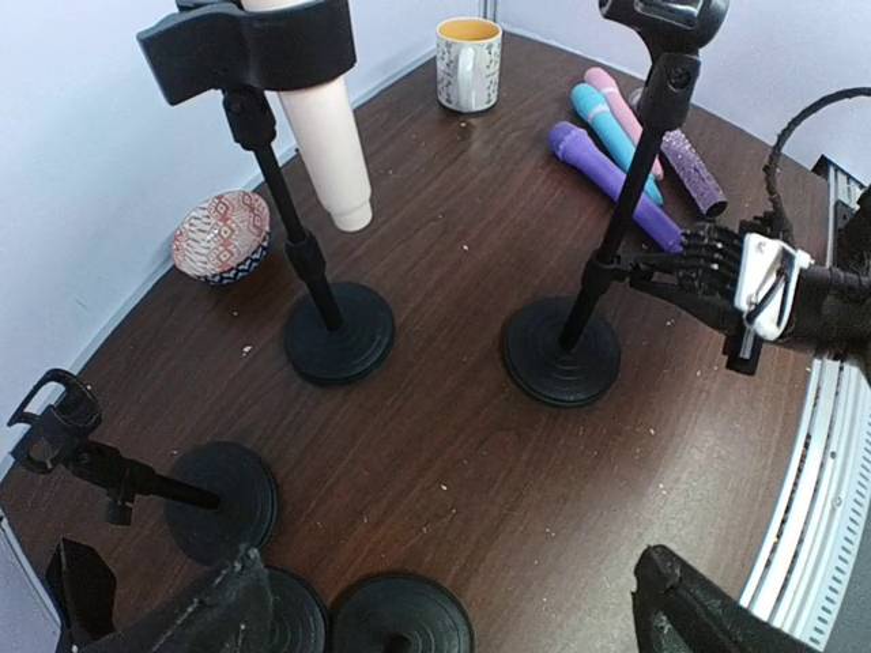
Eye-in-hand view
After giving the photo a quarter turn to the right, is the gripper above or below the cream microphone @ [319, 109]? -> below
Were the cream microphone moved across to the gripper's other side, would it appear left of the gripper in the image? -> no
